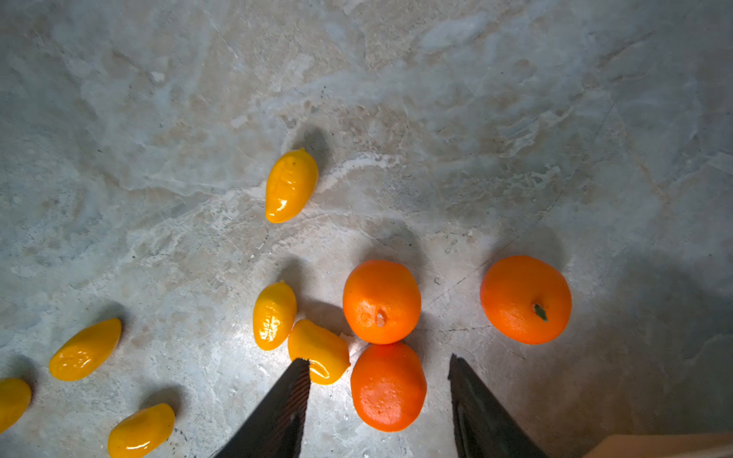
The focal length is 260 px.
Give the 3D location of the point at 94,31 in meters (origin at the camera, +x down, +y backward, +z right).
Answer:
(-0.106, -0.151, -0.164)

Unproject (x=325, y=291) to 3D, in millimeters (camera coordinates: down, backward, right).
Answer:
(38, -160, -29)

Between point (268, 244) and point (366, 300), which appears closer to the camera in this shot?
point (366, 300)

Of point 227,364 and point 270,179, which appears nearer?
point 270,179

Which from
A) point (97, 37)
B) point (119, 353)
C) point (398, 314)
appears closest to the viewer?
point (398, 314)

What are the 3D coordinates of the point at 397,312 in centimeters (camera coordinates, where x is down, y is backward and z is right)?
(4.1, -13.0, 1.3)

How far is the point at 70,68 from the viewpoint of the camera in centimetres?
15.4

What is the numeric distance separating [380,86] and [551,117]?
96 mm

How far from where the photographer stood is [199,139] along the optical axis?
15.4 cm

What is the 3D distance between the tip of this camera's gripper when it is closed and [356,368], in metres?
0.055

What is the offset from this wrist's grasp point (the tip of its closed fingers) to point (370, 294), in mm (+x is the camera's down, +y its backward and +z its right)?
(-19, -35, -2)

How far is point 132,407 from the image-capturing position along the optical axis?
17.5 cm

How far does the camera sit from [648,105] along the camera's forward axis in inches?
5.53

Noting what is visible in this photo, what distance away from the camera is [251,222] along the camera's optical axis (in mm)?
158

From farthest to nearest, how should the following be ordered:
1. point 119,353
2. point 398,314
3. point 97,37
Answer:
point 119,353, point 97,37, point 398,314

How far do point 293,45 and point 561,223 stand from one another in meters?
0.181

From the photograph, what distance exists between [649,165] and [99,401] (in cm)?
37.3

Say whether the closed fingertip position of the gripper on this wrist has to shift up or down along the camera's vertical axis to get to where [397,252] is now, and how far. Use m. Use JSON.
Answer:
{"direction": "up", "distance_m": 0.036}

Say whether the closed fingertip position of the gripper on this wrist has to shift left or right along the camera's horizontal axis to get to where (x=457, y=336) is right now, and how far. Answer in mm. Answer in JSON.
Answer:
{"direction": "right", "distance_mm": 52}

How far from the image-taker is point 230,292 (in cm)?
16.3

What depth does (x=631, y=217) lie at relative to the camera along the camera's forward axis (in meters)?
0.147

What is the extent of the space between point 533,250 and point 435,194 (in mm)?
65

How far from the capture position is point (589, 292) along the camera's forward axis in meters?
0.153

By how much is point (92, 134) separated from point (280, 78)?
0.122m

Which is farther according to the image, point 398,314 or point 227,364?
point 227,364

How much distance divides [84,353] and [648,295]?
334mm

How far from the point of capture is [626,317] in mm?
153
